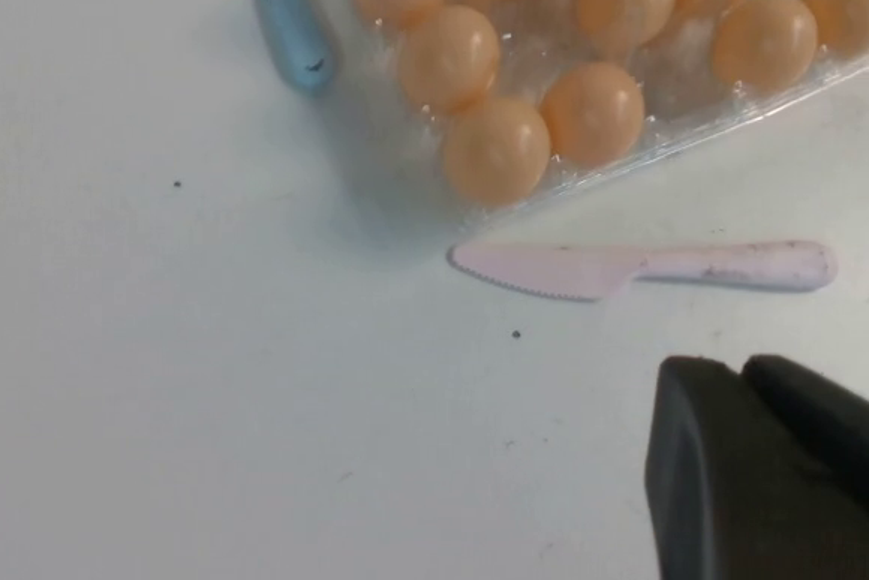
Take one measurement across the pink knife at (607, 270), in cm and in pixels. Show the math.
Real size ≈ 16.6 cm
Edges: (463, 271), (836, 269)
Size in the image = √((836 − 463)² + (271 − 269)²) = 373 px
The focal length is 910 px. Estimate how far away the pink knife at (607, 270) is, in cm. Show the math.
Depth = focal length × real size / size in the image = 910 × 16.6 / 373 = 40.5 cm
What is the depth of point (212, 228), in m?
0.407
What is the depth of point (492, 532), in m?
0.362
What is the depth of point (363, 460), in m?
0.370
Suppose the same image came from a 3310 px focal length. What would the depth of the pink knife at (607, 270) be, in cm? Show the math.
Depth = focal length × real size / size in the image = 3310 × 16.6 / 373 = 147.3 cm
